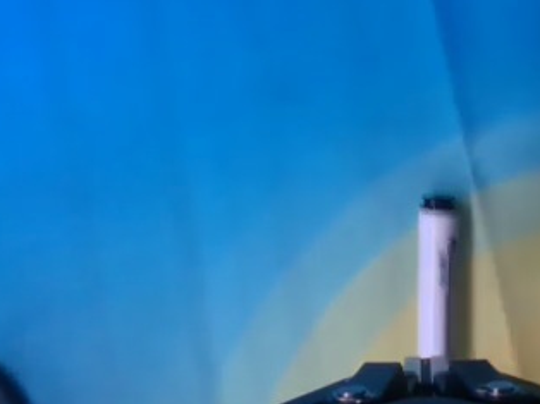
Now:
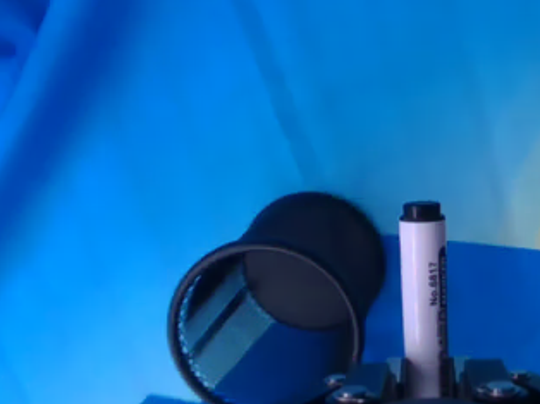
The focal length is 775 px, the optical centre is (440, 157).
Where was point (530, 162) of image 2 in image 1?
[252, 329]
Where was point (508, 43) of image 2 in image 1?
[234, 167]
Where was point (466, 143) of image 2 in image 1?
[167, 296]
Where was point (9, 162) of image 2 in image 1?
out of view
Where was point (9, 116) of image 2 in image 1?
out of view
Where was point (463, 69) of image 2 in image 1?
[171, 195]
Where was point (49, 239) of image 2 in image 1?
out of view
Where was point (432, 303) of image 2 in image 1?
moved
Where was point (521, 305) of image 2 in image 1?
out of view
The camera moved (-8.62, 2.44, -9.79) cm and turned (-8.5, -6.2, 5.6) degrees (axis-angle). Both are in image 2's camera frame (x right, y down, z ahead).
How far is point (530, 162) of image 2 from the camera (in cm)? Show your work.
Match in image 1: (252, 329)
Lens distortion: small
Without the rotation = (252, 329) rotated by (8.5, 6.2, -5.6) degrees = (353, 222)
Disparity in x = 353 - 530 = -177 px
Pixels from centre = 353 - 440 = -87 px
Depth = (focal length * move right - pixels from centre * move ahead) / disparity = (775 * (-8.62) - (-87) * (-9.79)) / (-177) = (-6680.5 - 851.73) / (-177) = -7532.23 / (-177) = 42.6 cm
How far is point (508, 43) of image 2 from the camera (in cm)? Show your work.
Match in image 1: (234, 167)
Lens distortion: small
Without the rotation = (234, 167) rotated by (8.5, 6.2, -5.6) degrees = (317, 68)
Disparity in x = 317 - 508 = -191 px
Pixels from centre = 317 - 440 = -123 px
Depth = (focal length * move right - pixels from centre * move ahead) / disparity = (775 * (-8.62) - (-123) * (-9.79)) / (-191) = (-6680.5 - 1204.17) / (-191) = -7884.67 / (-191) = 41.3 cm
